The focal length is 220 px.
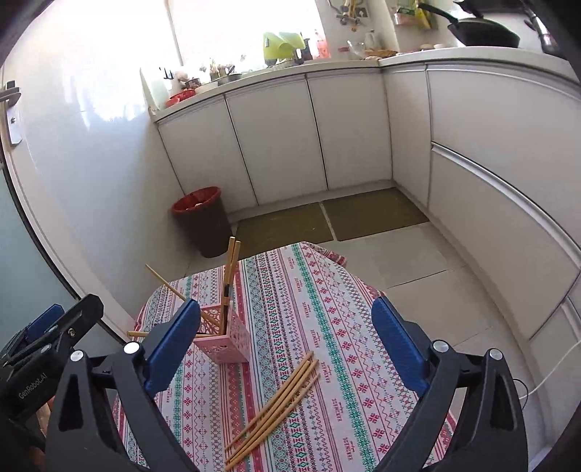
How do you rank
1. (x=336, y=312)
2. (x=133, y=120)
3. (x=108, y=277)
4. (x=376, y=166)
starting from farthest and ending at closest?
(x=376, y=166)
(x=133, y=120)
(x=108, y=277)
(x=336, y=312)

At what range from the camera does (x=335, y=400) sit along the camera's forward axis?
28.2 cm

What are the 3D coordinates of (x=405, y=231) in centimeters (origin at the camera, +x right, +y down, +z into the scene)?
(55.6, -4.1, 95.0)

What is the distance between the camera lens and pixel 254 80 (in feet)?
2.804

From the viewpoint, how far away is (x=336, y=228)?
109.1 cm

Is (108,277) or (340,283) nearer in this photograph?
(340,283)

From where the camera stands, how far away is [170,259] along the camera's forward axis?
3.121ft

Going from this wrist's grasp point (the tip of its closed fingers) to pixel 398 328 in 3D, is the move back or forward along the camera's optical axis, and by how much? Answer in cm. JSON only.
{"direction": "back", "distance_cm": 4.8}

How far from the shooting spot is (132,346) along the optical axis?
0.210 feet

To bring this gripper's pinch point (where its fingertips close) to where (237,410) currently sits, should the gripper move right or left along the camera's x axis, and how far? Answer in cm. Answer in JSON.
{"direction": "left", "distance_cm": 8.6}

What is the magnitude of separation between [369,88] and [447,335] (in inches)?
44.67

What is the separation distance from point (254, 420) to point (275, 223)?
1.042 metres

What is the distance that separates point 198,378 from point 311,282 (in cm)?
32.4

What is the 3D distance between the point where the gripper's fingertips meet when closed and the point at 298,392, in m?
0.279

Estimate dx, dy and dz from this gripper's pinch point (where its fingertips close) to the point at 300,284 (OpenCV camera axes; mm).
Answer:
(30, 65, 374)

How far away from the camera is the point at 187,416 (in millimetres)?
285

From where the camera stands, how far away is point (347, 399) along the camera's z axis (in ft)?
0.910

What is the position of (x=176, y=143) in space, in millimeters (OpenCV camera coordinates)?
(-592, -514, 1017)

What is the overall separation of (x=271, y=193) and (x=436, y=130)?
0.905 m

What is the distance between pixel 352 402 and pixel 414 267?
0.657 metres

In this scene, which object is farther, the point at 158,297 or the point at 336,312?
the point at 158,297

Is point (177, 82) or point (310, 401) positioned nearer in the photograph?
point (310, 401)

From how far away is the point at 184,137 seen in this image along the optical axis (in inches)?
39.39

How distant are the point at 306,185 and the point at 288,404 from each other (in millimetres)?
1096

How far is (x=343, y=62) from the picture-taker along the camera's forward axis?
80.8 cm

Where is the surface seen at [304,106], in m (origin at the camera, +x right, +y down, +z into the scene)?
(0.087, -0.651, 0.958)

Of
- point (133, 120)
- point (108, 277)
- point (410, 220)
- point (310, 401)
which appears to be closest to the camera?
point (310, 401)
